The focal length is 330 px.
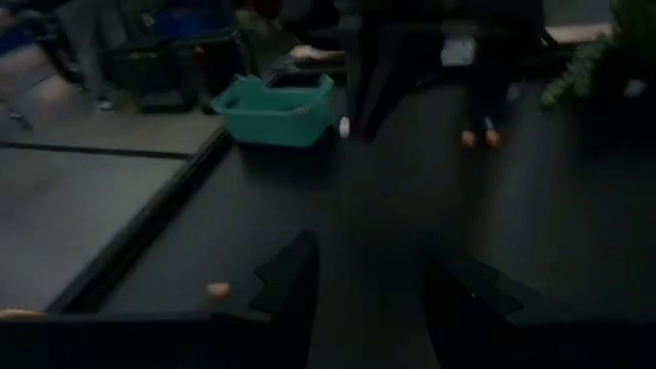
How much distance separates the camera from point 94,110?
9.871ft

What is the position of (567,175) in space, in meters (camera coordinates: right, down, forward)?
(0.229, -0.011, 0.318)

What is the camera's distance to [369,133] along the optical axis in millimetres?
239

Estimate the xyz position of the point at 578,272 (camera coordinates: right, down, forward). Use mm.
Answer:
(186, 64, 247)

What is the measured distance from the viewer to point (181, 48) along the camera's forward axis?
7.459ft

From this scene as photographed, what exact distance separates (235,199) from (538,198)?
1.030 feet

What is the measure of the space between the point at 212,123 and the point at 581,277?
2436mm

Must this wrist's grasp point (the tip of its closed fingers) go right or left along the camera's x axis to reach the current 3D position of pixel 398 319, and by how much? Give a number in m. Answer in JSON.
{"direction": "right", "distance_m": 0.040}

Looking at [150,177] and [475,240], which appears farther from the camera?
[150,177]

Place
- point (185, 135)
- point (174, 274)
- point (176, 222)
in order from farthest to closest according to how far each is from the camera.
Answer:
point (185, 135), point (176, 222), point (174, 274)

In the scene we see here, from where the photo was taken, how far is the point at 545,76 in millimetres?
457

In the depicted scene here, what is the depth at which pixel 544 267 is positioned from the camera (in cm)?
25.4

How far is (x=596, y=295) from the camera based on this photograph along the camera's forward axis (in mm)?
232

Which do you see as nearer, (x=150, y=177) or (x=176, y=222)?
(x=176, y=222)

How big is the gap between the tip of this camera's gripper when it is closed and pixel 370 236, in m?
0.204

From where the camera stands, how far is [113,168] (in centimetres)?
217.3

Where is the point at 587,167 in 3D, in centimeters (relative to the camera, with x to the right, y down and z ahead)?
(25.1, -1.9, 32.1)

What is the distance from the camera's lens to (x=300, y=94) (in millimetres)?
484

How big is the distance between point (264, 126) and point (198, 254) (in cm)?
17.9

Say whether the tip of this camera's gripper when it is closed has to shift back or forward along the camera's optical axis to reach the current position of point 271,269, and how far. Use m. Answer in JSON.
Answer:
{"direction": "back", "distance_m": 0.031}

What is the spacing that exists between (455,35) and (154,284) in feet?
1.078

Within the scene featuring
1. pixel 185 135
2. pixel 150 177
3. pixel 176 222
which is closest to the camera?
pixel 176 222

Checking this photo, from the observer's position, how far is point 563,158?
336 millimetres

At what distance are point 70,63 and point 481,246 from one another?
4.122 m

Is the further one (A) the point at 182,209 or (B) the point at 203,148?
(B) the point at 203,148

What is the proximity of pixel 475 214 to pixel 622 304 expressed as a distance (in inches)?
4.64

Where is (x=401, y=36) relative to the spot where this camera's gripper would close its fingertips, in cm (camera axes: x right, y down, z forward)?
(3.5, -11.5, 10.1)
